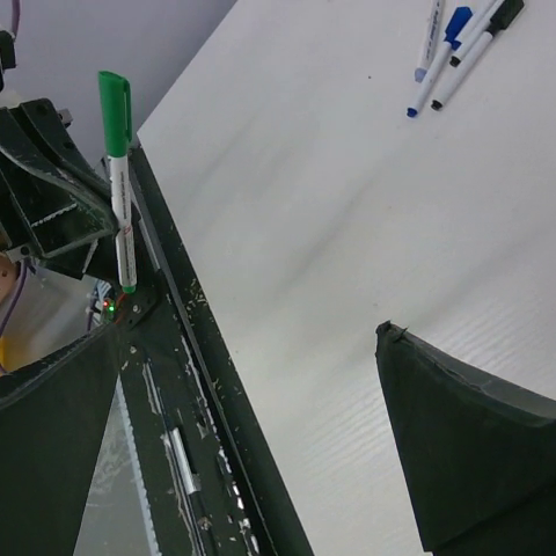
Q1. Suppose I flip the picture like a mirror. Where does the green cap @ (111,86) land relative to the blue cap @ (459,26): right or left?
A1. right

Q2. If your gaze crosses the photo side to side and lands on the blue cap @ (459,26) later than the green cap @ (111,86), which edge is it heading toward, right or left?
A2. right

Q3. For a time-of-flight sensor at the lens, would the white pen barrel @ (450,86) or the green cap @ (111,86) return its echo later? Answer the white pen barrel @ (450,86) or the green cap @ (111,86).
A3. the white pen barrel

